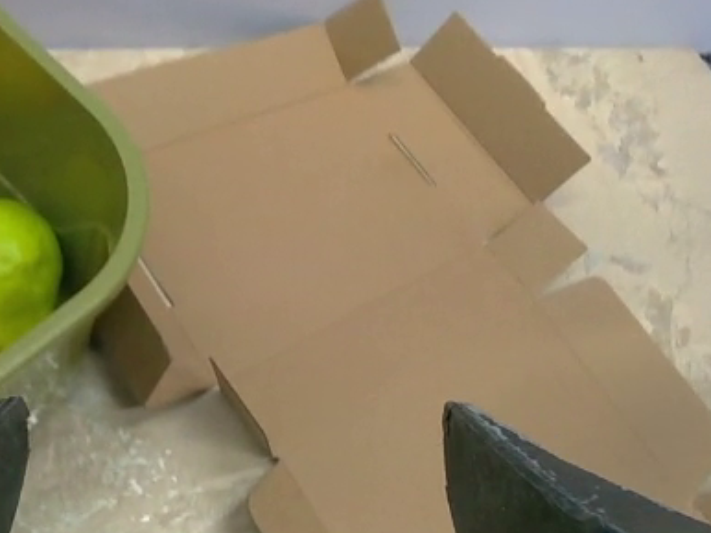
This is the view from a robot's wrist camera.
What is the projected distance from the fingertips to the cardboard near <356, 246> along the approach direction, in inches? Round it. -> Approx. 12 inches.
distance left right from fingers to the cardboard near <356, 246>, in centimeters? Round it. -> 7 centimeters right, roughly.
